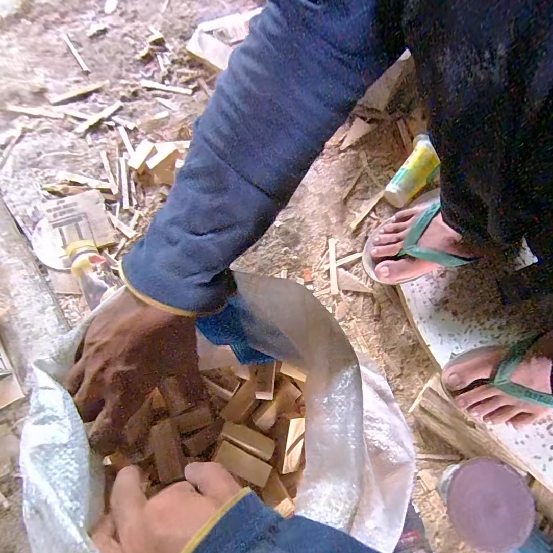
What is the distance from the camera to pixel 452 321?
1.578ft

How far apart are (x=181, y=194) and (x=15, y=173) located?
1.642 ft

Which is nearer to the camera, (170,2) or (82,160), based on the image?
(82,160)

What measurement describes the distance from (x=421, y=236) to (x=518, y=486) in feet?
1.090

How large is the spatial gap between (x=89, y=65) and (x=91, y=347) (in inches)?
25.34

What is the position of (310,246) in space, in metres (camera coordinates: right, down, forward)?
(0.059, -0.042, 0.560)

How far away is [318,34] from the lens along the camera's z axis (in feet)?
0.815

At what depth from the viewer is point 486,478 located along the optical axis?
34.2 cm

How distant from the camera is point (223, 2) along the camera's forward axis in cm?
71.5

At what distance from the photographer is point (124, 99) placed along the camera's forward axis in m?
0.664

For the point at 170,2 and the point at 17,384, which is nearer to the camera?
the point at 17,384

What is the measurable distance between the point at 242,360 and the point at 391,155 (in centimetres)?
48.4

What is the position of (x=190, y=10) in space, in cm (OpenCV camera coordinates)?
(-15.4, -47.8, 71.0)

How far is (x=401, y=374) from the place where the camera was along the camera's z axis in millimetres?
500

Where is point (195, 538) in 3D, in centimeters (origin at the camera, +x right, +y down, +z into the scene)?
(-4.3, 14.3, 16.6)

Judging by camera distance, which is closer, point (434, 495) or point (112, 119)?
point (434, 495)

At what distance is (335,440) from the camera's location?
0.764 feet

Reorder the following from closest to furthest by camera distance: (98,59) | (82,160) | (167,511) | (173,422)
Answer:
(167,511), (173,422), (82,160), (98,59)

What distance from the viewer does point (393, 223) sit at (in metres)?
0.514

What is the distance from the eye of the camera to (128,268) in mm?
263

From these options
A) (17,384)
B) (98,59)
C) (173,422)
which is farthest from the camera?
(98,59)

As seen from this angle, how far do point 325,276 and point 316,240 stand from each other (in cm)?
6.2

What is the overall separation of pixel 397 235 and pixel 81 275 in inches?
18.01
